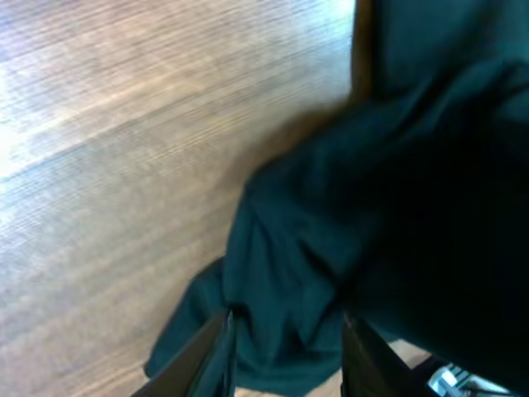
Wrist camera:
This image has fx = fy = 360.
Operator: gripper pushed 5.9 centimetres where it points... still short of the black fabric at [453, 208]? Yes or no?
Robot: Yes.
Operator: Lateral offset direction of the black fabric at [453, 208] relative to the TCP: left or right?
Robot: Right.
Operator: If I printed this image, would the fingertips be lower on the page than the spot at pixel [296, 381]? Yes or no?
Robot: No.
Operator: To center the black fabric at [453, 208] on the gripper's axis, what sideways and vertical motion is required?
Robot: 10.2 centimetres to the right, 3.2 centimetres down.
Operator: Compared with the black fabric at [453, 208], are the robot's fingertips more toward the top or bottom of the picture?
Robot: Bottom.
